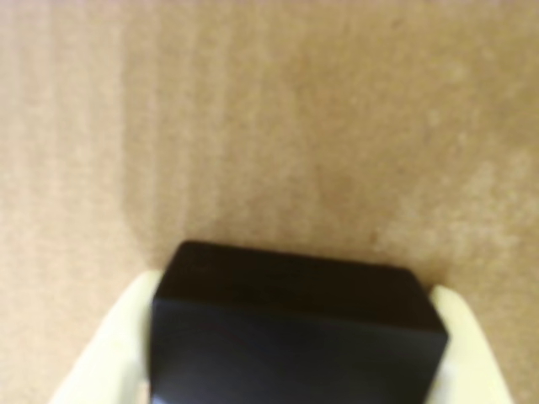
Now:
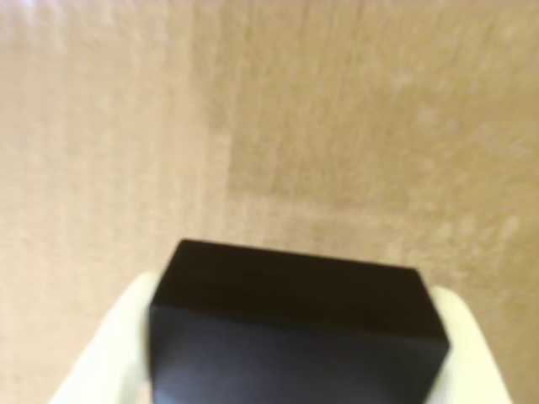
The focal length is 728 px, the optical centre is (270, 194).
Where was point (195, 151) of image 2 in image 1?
[103, 67]
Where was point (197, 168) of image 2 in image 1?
[110, 95]
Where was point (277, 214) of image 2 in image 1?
[236, 160]
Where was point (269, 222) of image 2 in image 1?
[225, 173]
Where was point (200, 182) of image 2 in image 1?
[117, 116]
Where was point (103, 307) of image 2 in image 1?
[6, 304]
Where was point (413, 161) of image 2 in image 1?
[434, 67]
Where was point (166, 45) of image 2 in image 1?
out of view
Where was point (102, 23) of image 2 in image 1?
out of view
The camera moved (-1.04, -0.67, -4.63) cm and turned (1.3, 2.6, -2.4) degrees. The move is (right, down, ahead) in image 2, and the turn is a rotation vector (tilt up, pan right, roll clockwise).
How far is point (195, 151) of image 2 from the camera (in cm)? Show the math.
Match in image 1: (103, 67)
Lens distortion: small
Corrected for the turn = (103, 67) rotated by (-1.3, -2.6, 2.4) degrees = (74, 75)
Shift in x = 74 - 195 = -121 px
Pixels from centre = 74 - 270 = -196 px
Depth = (focal length * move right - pixels from centre * move ahead) / shift = (728 * (-1.04) - (-196) * (-4.63)) / (-121) = (-757.12 - 907.48) / (-121) = -1664.6 / (-121) = 13.8 cm
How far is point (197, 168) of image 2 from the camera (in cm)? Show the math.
Match in image 1: (110, 95)
Lens distortion: small
Corrected for the turn = (110, 95) rotated by (-1.3, -2.6, 2.4) degrees = (80, 103)
Shift in x = 80 - 197 = -117 px
Pixels from centre = 80 - 270 = -190 px
Depth = (focal length * move right - pixels from centre * move ahead) / shift = (728 * (-1.04) - (-190) * (-4.63)) / (-117) = (-757.12 - 879.7) / (-117) = -1636.82 / (-117) = 14.0 cm
